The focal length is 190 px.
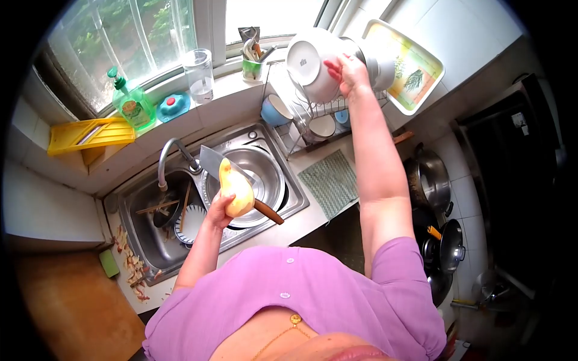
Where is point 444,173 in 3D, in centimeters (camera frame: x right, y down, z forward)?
(86.7, -9.4, 72.8)

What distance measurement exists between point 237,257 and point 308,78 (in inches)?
17.24

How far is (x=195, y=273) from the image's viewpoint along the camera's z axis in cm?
37.9

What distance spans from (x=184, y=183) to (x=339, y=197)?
0.69 metres

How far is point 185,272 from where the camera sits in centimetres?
37.4

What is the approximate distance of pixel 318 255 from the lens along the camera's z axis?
33.9cm

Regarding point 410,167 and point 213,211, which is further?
point 410,167

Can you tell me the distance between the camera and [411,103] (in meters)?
0.49

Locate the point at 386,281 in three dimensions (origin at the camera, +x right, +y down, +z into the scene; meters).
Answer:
(0.133, 0.119, 0.195)

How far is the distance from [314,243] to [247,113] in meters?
0.93

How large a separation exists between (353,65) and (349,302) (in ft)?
1.35

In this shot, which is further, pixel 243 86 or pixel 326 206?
pixel 326 206

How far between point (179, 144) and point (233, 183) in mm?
222

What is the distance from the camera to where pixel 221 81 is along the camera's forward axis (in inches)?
21.30

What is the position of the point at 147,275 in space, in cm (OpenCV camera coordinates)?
(-54.6, 33.1, 51.7)

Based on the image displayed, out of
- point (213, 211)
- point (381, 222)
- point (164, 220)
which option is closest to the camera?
point (381, 222)

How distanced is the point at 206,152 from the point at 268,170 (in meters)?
0.31

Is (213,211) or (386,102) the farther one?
(386,102)

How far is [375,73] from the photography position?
42.9cm

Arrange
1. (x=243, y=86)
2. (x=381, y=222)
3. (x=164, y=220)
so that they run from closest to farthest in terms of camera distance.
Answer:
(x=381, y=222) → (x=243, y=86) → (x=164, y=220)

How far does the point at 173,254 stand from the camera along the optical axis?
0.71 meters

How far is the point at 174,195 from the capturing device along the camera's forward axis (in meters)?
0.78

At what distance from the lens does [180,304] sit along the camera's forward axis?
19.6cm
